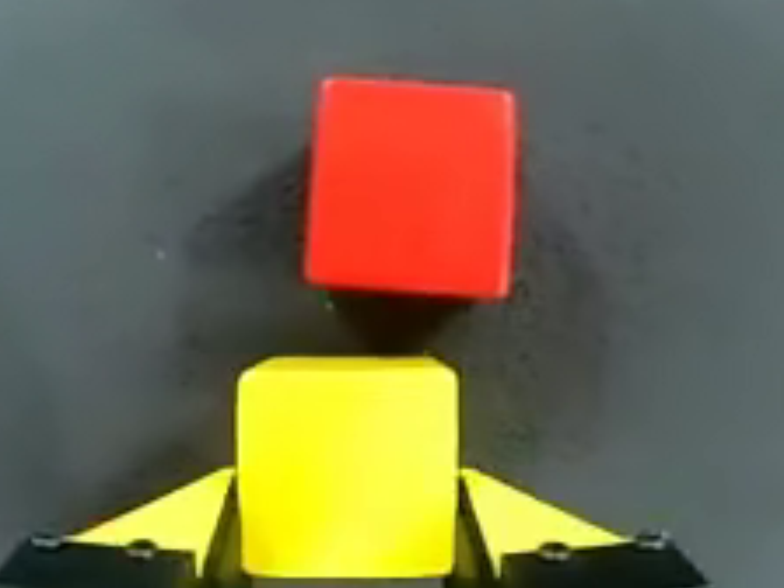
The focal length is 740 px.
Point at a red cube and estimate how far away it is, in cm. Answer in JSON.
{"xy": [407, 152], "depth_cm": 10.8}
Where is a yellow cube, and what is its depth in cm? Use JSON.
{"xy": [348, 446], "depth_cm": 9.3}
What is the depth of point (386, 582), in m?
0.126
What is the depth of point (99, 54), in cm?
14.5
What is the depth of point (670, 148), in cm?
13.4
